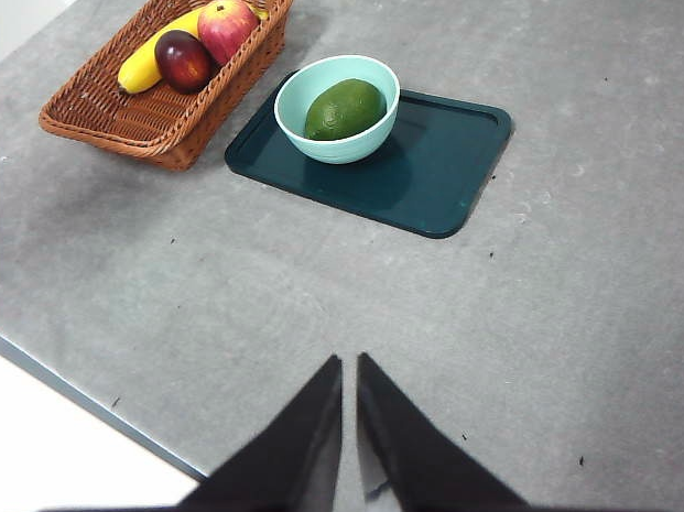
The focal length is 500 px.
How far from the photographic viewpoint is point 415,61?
565mm

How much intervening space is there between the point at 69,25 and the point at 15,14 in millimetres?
82

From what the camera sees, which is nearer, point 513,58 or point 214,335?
point 214,335

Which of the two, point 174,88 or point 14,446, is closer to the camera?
point 14,446

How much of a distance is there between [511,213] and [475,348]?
131 millimetres

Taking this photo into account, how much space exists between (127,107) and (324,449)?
0.610 m

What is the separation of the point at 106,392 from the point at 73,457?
0.170 feet

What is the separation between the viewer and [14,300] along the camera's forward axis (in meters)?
0.484

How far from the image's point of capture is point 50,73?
697 mm

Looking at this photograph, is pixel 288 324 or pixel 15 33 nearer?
pixel 288 324

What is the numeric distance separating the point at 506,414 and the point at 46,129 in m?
0.519

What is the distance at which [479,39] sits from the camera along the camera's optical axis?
0.565 m

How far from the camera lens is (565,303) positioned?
1.243ft

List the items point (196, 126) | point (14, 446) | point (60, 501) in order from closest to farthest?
point (60, 501) < point (14, 446) < point (196, 126)

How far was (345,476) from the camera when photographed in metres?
0.344

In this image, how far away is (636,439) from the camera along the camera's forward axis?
12.63 inches

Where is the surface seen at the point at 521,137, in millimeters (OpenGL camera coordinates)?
(172, 114, -475)

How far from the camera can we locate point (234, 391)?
0.391m

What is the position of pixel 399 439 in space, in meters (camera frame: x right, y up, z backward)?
(0.009, -0.030, -0.082)

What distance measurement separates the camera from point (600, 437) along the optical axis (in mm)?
325

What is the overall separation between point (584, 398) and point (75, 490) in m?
0.374

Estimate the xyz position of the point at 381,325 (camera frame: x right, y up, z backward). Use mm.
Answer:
(32, -56, -398)

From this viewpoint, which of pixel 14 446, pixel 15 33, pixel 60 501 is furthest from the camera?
pixel 15 33
